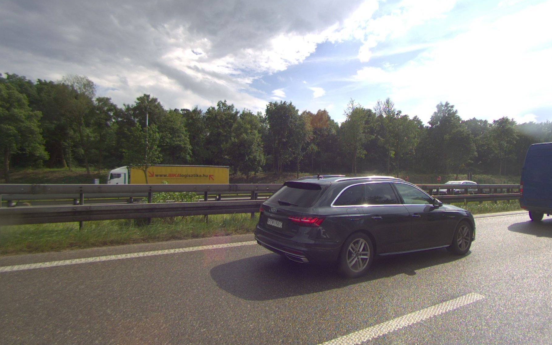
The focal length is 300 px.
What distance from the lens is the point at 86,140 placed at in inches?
2122

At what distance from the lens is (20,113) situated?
1660 inches

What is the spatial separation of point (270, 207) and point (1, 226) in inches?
213

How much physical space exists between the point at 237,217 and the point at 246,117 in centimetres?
4982

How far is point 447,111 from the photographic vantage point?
252 feet

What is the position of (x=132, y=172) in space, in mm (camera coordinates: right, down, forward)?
(-19942, -74, 41985)

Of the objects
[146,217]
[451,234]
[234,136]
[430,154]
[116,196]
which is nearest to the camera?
[451,234]

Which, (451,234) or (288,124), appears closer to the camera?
(451,234)

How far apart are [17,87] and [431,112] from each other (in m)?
89.7

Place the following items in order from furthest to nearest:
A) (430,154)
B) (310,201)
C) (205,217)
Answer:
(430,154)
(205,217)
(310,201)

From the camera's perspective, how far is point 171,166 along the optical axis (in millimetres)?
43571

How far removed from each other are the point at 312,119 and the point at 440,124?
32777mm

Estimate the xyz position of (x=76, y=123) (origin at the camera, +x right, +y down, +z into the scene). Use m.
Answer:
(-38.36, -9.04, 58.31)

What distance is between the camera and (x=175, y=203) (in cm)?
689

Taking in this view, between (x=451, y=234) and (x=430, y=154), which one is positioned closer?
(x=451, y=234)

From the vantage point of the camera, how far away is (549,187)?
9.43 metres

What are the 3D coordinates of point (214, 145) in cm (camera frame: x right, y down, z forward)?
(-1204, -509, 5907)

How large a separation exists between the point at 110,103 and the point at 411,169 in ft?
231

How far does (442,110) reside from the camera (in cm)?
7760

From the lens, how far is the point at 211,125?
5997 centimetres

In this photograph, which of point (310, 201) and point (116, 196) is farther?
point (116, 196)

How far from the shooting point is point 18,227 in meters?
6.26

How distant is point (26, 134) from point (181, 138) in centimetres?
2095
